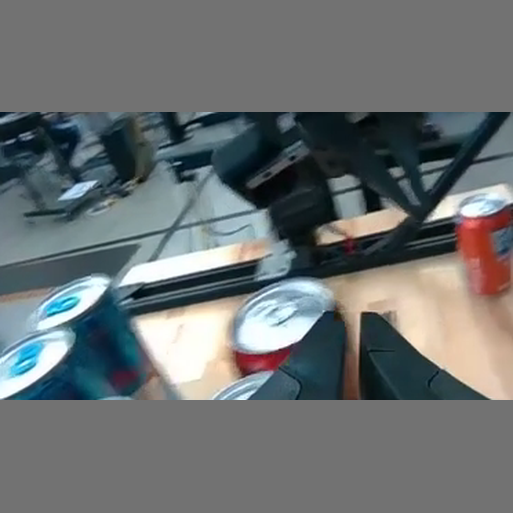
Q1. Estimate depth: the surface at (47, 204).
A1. Around 4366 mm.

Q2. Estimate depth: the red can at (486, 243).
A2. Around 503 mm.

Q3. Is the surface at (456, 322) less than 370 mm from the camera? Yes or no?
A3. No.

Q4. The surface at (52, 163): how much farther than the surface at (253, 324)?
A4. Around 4422 mm.

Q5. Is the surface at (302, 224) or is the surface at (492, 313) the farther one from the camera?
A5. The surface at (302, 224).

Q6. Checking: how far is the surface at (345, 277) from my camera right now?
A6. Around 692 mm.

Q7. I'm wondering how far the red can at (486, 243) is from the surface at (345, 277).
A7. Around 236 mm.

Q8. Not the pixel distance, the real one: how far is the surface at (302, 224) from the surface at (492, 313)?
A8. Around 295 mm.

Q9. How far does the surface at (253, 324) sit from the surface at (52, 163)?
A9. Around 4946 mm.

